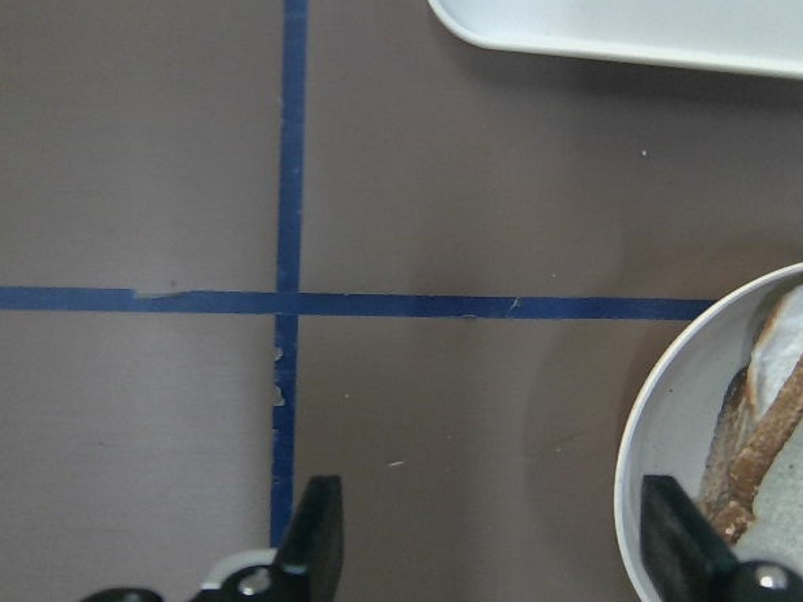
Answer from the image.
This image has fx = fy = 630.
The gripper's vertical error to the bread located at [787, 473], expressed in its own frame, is 3.4 centimeters down.
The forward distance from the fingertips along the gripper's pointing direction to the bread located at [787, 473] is 9.6 centimeters.
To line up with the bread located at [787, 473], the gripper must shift right.
